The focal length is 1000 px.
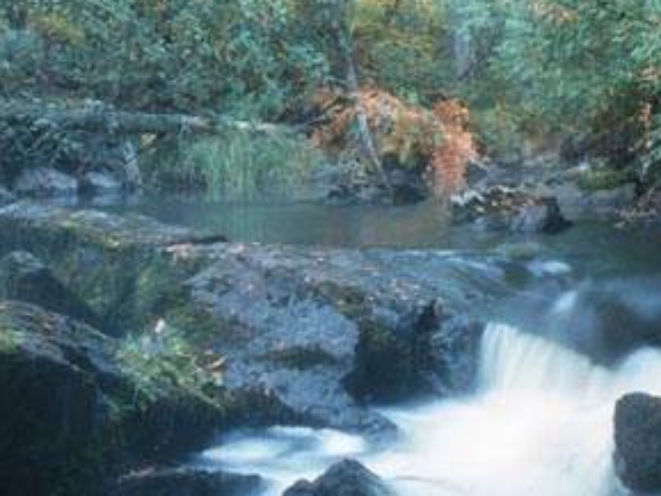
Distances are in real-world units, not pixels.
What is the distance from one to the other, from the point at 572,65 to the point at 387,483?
31.7 feet

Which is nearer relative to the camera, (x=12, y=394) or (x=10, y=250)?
(x=12, y=394)

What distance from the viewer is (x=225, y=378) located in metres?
6.85

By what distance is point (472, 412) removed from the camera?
278 inches

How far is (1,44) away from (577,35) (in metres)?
8.36

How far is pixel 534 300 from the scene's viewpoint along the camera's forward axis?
28.3ft

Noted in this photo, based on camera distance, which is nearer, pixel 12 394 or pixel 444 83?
pixel 12 394

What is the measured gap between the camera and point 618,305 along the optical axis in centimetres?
830

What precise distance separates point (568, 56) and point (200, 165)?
6454mm

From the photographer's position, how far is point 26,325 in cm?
536

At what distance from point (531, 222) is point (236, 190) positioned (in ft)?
20.1

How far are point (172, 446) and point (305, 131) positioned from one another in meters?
13.4

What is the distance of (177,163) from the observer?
17.2m

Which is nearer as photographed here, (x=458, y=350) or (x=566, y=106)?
(x=458, y=350)

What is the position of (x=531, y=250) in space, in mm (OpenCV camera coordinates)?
(2192, 31, 10775)

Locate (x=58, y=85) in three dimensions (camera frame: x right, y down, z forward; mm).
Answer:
(-4272, -2608, 16375)

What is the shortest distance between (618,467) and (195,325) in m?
3.08

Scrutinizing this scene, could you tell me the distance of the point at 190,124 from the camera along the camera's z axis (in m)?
16.6

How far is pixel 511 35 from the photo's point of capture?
676 inches

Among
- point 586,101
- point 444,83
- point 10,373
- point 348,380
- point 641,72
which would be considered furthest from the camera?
point 444,83

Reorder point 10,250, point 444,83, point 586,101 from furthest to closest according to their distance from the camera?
point 444,83 → point 586,101 → point 10,250

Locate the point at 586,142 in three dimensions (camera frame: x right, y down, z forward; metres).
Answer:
(4.86, -1.98, 18.47)

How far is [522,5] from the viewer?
47.7ft
